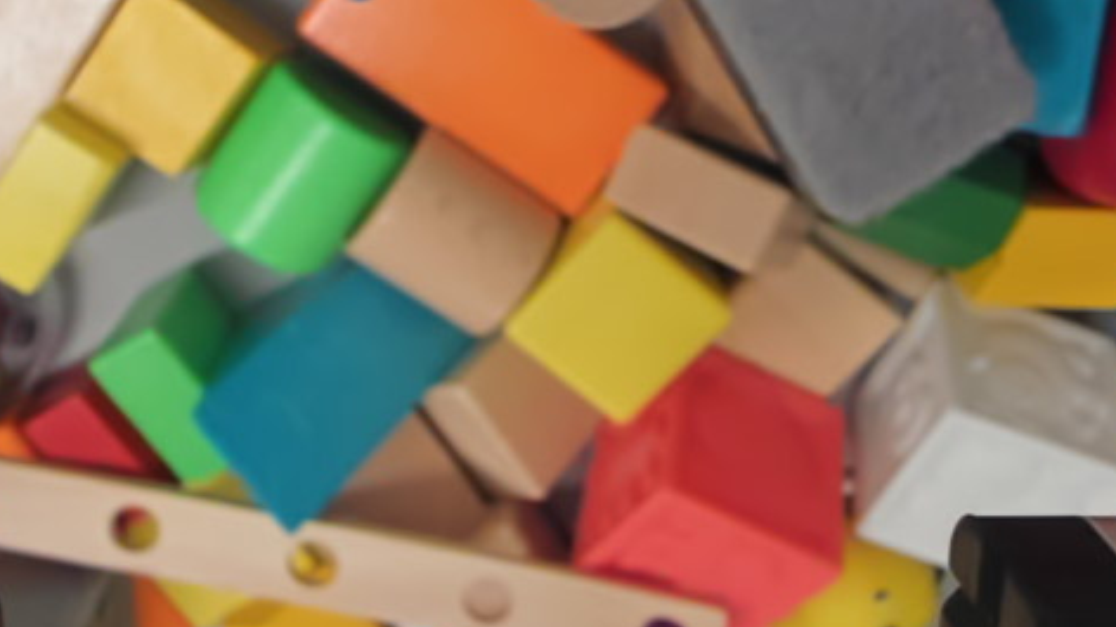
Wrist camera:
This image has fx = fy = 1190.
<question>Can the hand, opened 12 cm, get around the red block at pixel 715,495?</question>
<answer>yes</answer>
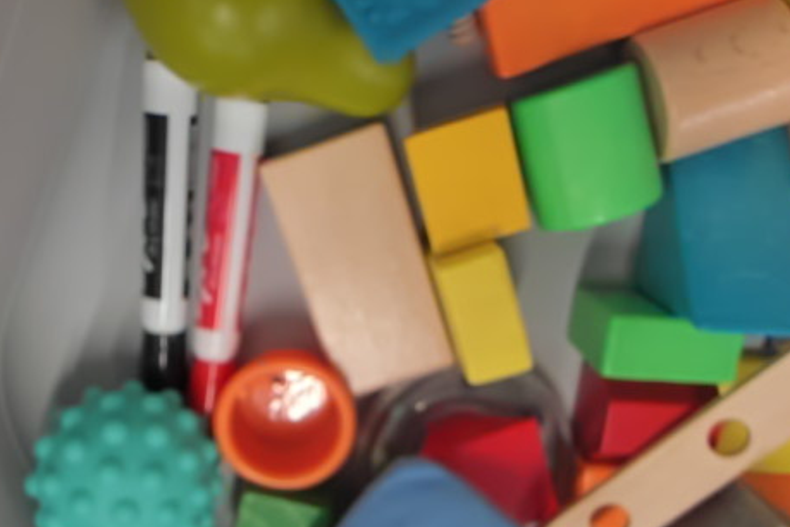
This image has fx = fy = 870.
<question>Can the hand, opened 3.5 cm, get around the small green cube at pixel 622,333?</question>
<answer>yes</answer>
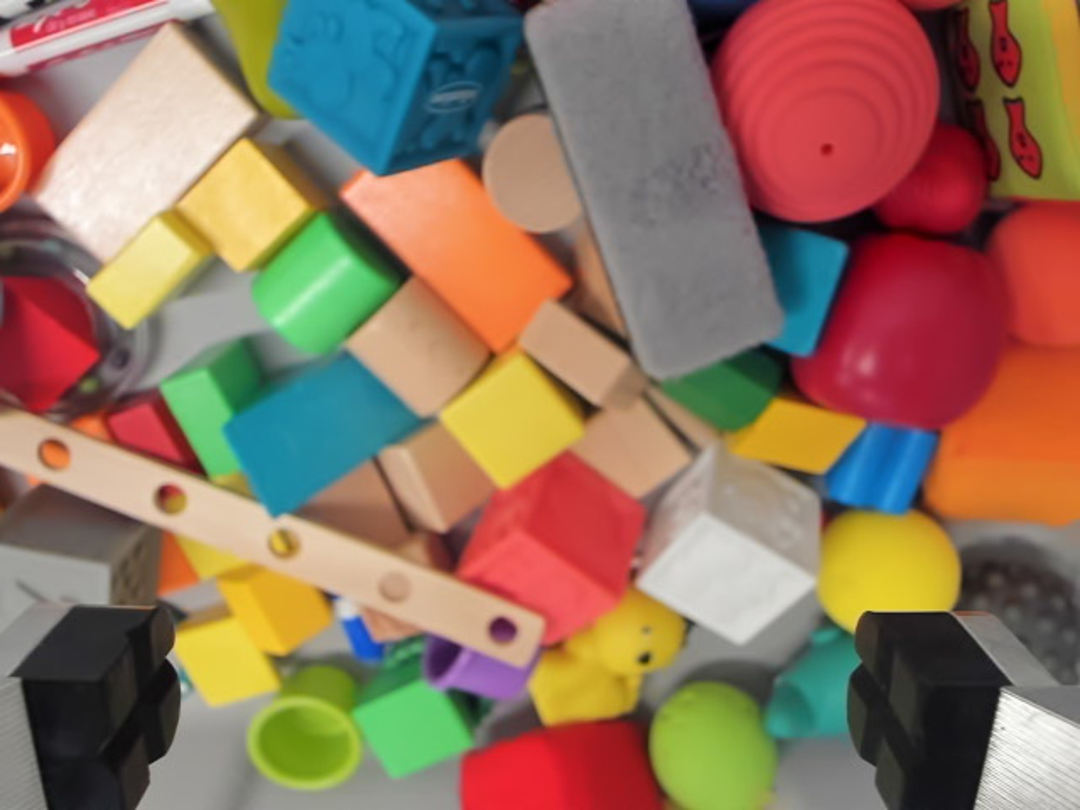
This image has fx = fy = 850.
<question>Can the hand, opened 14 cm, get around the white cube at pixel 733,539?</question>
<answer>yes</answer>
